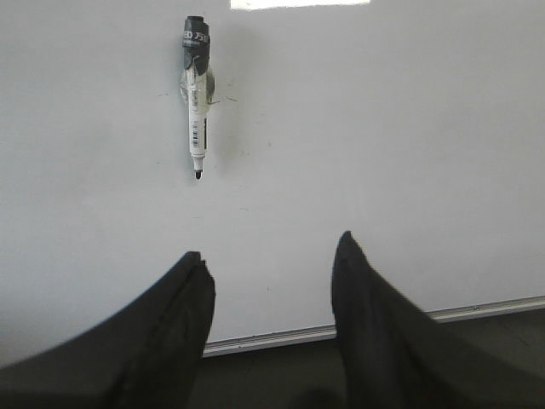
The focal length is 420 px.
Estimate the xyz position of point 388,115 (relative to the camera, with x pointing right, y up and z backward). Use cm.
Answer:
(11.1, 6.7, -40.3)

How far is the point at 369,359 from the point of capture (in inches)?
3.56

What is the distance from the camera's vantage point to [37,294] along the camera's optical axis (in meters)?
0.42

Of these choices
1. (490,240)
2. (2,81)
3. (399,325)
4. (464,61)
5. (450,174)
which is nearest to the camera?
(399,325)

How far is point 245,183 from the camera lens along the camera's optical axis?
406 millimetres

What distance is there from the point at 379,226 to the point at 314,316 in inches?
5.04

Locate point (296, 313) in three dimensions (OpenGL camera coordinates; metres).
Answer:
(0.026, -0.143, -0.470)

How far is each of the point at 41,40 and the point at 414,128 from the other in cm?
33.8

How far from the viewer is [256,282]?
0.45 meters

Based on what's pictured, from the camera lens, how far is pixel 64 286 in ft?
1.37

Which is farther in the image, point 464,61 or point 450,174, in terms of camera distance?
point 450,174

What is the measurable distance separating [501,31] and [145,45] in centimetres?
32.1

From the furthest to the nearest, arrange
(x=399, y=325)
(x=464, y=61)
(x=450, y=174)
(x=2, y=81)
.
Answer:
(x=450, y=174) > (x=464, y=61) > (x=2, y=81) > (x=399, y=325)

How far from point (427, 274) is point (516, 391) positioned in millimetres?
440

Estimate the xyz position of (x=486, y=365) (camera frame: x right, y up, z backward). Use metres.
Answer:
(0.035, -0.029, -0.069)

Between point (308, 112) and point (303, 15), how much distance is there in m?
0.08

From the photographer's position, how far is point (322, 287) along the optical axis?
1.514 feet

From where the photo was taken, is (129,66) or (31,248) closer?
(129,66)

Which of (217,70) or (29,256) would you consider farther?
(29,256)

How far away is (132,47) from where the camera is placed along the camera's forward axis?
1.147ft

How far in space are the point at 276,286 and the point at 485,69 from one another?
0.30m

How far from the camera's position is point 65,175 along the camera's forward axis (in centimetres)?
37.9

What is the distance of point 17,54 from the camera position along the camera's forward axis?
33.9cm
